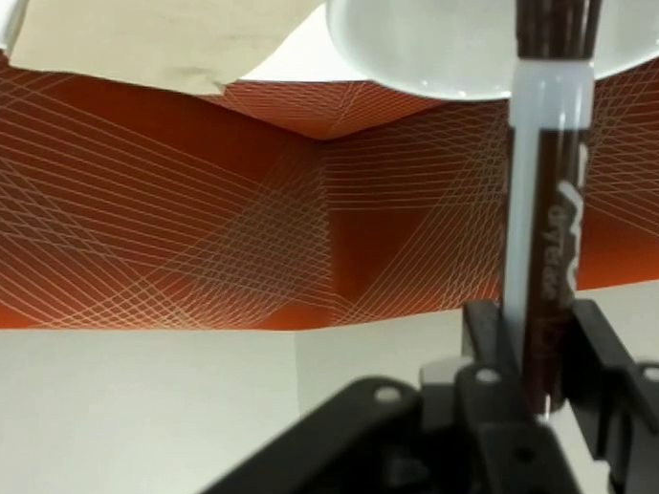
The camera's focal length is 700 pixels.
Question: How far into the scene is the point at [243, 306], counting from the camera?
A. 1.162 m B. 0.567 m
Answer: A. 1.162 m

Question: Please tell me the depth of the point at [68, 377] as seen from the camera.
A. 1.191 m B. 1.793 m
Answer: A. 1.191 m

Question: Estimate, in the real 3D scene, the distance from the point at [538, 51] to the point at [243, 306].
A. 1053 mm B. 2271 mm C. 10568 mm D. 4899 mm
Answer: A. 1053 mm

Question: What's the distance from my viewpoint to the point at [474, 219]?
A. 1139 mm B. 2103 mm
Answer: A. 1139 mm

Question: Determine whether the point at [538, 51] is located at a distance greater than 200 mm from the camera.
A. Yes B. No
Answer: B. No

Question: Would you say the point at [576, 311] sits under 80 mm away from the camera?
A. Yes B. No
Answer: B. No

